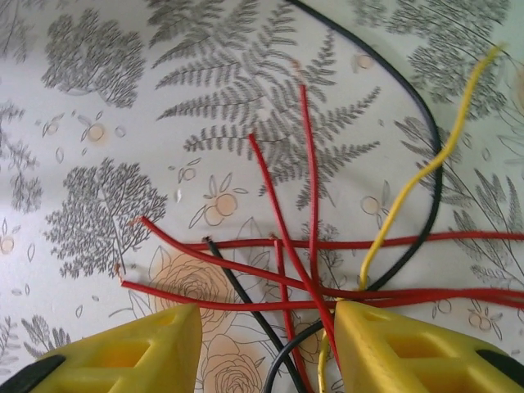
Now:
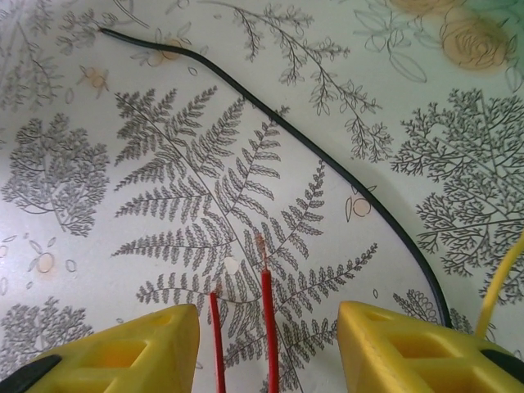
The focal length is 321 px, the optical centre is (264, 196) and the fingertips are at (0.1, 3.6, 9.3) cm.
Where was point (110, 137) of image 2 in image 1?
[141, 25]
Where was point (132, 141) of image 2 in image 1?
[161, 27]
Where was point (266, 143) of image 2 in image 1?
[282, 20]
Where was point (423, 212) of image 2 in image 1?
[414, 61]
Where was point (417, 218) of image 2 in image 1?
[410, 65]
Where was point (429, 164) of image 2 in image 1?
[415, 24]
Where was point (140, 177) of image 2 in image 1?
[174, 55]
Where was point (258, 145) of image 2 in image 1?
[275, 21]
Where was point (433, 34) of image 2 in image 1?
out of view
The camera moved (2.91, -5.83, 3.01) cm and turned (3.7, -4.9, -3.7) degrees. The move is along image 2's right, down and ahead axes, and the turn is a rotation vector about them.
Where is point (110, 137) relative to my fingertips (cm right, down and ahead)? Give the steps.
In image 1: (141, 25)
Lens distortion: small
Corrected for the turn = (141, 25) rotated by (-3.7, 4.9, 3.7) degrees = (185, 49)
Shift in y = 49 − 137 = -88 px
Pixels from centre = 49 − 196 = -147 px
Depth = (focal length × move down − pixels from centre × move ahead) ÷ shift = (321 × (-5.83) − (-147) × 3.01) ÷ (-88) = (-1871.43 − (-442.47)) ÷ (-88) = -1428.96 ÷ (-88) = 16.2 cm
Right of the camera = (x − centre x) × depth ÷ focal length = (110 − 264) × 16.2 ÷ 321 = -7.8 cm
Down from the camera = (y − centre y) × depth ÷ focal length = (137 − 196) × 16.2 ÷ 321 = -3.0 cm
From the fingertips = (right, down, depth) − fingertips = (-7.8, -3.0, 16.2) − (0.1, 3.6, 9.3) = (-7.9, -6.6, 6.9) cm
Between the fingers? no
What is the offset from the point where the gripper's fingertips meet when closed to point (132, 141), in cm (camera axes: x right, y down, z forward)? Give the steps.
In image 1: (161, 27)
Lens distortion: small
Corrected for the turn = (161, 27) rotated by (-3.7, 4.9, 3.7) degrees = (203, 51)
Shift in y = 51 − 141 = -90 px
Pixels from centre = 51 − 196 = -145 px
Depth = (focal length × move down − pixels from centre × move ahead) ÷ shift = (321 × (-5.83) − (-145) × 3.01) ÷ (-90) = (-1871.43 − (-436.45)) ÷ (-90) = -1434.98 ÷ (-90) = 15.9 cm
Right of the camera = (x − centre x) × depth ÷ focal length = (132 − 264) × 15.9 ÷ 321 = -6.5 cm
Down from the camera = (y − centre y) × depth ÷ focal length = (141 − 196) × 15.9 ÷ 321 = -2.7 cm
From the fingertips = (right, down, depth) − fingertips = (-6.5, -2.7, 15.9) − (0.1, 3.6, 9.3) = (-6.6, -6.3, 6.6) cm
Between the fingers? no
